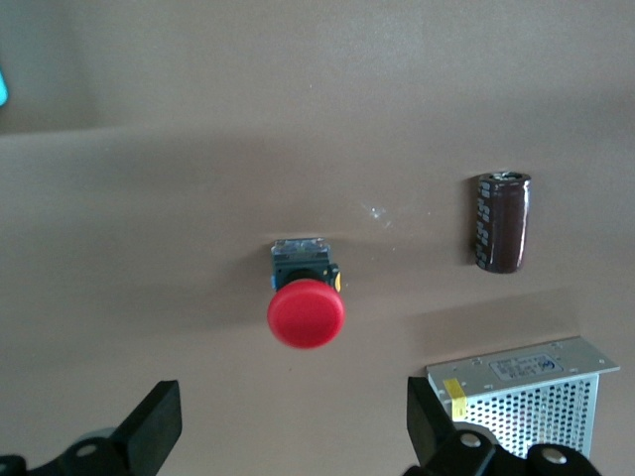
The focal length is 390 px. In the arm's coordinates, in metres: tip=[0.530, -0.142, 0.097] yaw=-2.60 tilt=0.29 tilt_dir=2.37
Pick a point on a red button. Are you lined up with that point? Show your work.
Red button: at (306, 312)
Where the gripper would land: (295, 342)
Gap right in the image: about 0.007 m
Gap up in the image: about 0.017 m
Image right, in the arm's axes = (cos(yaw), sin(yaw)) = (cos(-2.60), sin(-2.60)) = (-0.857, -0.516)
Image up, in the arm's axes = (-sin(yaw), cos(yaw)) = (0.516, -0.857)
Move = gap right * image right + gap up * image up = 0.007 * (-0.857, -0.516) + 0.017 * (0.516, -0.857) = (0.003, -0.018) m
Goal = tip + move = (0.530, -0.142) + (0.003, -0.018) = (0.533, -0.160) m
Length of the move = sqrt(0.003^2 + (-0.018)^2) = 0.018 m
Lined up (within 0.02 m)? 0.018 < 0.02, so yes
